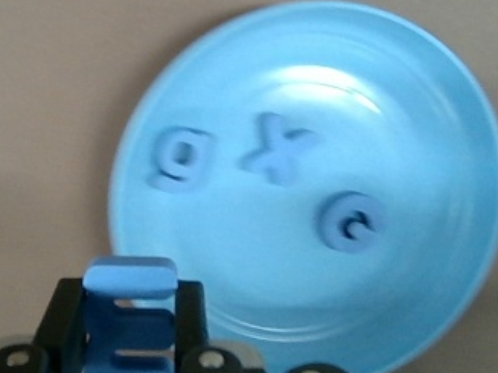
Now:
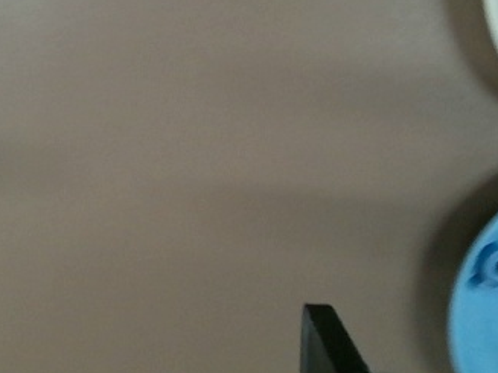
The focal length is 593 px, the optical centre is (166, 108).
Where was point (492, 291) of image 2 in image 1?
[180, 188]
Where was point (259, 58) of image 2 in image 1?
out of view
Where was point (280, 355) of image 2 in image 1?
out of view
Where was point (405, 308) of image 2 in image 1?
[81, 222]
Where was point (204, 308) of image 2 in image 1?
out of view
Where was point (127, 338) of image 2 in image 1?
out of view
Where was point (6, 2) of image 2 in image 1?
out of view
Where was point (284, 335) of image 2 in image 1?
out of view
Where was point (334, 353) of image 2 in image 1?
on the gripper
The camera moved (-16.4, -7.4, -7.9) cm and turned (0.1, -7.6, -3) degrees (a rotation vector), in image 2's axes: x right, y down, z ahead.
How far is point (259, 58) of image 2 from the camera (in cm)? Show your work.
Same point in image 1: out of view, so can't triangulate
Depth ≈ 36.8 cm
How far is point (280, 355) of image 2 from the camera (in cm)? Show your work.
Same point in image 1: out of view, so can't triangulate
Depth ≈ 39.5 cm
